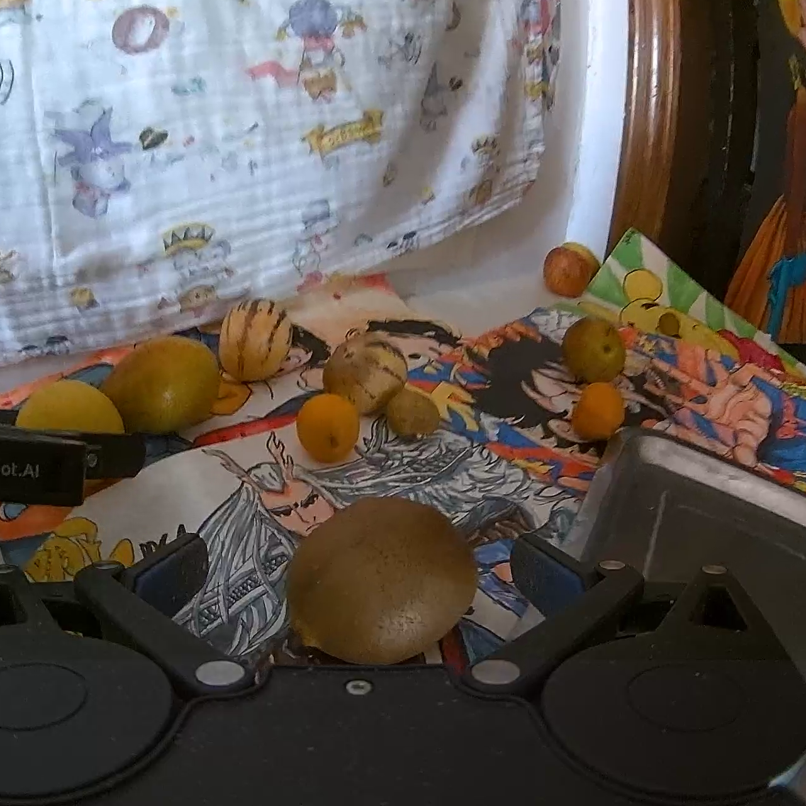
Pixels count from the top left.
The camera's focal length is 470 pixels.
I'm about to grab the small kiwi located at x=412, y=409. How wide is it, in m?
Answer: 0.028 m
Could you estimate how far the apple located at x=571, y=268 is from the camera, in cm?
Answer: 50.4 cm
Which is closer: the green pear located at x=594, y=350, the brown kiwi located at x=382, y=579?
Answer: The brown kiwi
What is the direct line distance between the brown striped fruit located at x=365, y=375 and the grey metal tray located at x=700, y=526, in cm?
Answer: 20.9 cm
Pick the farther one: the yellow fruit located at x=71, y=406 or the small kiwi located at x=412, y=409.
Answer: The small kiwi
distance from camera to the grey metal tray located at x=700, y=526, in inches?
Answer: 8.0 in
